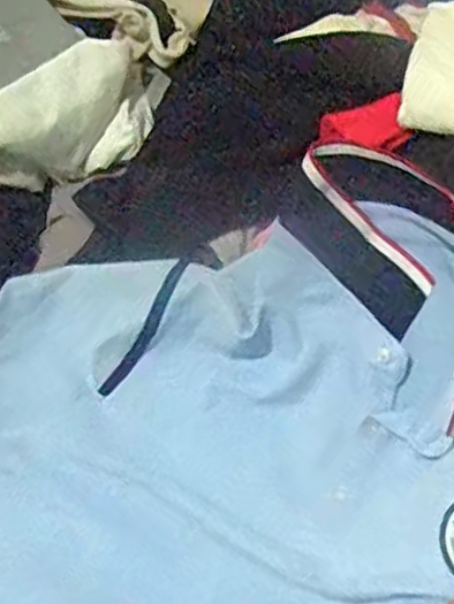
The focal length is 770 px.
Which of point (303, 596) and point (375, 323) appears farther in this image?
point (375, 323)

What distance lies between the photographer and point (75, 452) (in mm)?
559

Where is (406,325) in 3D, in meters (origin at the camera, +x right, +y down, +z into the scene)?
(0.127, 0.016, 0.546)

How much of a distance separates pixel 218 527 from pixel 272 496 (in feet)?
0.13

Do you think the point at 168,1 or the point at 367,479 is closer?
the point at 367,479

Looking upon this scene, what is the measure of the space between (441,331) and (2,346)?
331mm

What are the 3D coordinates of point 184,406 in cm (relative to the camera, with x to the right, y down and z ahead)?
(-3.0, 7.5, 56.3)

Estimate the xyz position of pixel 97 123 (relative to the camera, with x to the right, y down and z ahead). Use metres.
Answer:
(-0.119, -0.165, 0.698)

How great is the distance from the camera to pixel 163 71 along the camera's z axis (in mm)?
746

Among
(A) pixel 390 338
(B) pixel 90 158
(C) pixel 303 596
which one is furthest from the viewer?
(B) pixel 90 158

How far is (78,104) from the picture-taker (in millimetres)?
687

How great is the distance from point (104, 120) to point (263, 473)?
1.179 ft

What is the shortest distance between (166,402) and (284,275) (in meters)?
0.13

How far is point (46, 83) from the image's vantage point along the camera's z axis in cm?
67.6

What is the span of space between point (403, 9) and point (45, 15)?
0.34 meters

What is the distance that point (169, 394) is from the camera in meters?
0.57

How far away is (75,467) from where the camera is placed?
0.55 metres

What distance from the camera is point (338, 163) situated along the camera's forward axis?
544 mm

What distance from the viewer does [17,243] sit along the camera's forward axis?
0.81 metres

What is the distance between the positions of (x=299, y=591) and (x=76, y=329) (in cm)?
25.5

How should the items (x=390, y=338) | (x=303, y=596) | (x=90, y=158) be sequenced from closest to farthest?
(x=303, y=596) < (x=390, y=338) < (x=90, y=158)

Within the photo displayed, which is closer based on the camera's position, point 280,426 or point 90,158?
point 280,426

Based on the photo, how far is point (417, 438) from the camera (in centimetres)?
51.9
